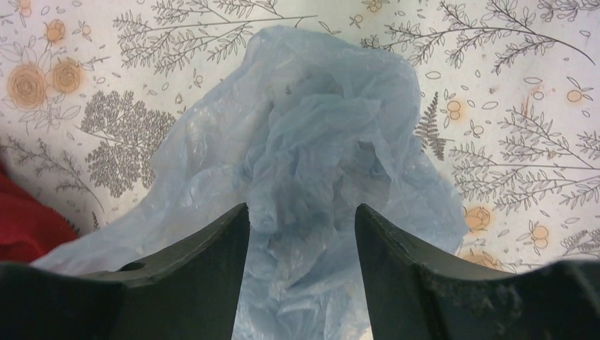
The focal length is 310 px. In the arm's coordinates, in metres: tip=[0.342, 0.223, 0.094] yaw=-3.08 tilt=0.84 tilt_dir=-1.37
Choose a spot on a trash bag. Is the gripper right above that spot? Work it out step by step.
Trash bag: at (294, 142)
Where the gripper would land: (313, 199)
Error right in the picture ≈ -0.012 m
Error up in the picture ≈ 0.037 m
Picture right, in the arm's axes = (cos(yaw), sin(yaw)) = (cos(-3.08), sin(-3.08)) = (-0.998, -0.062)
Picture up, in the arm's axes = (-sin(yaw), cos(yaw)) = (0.062, -0.998)
Move = error right × picture right + error up × picture up = -0.012 × (-0.998, -0.062) + 0.037 × (0.062, -0.998) = (0.014, -0.036) m
New position = tip + move = (0.342, 0.223) + (0.014, -0.036) = (0.356, 0.187) m
Length of the move = √(0.014² + (-0.036)²) = 0.039 m
Lined up (within 0.02 m)? 0.039 ≥ 0.02, so no
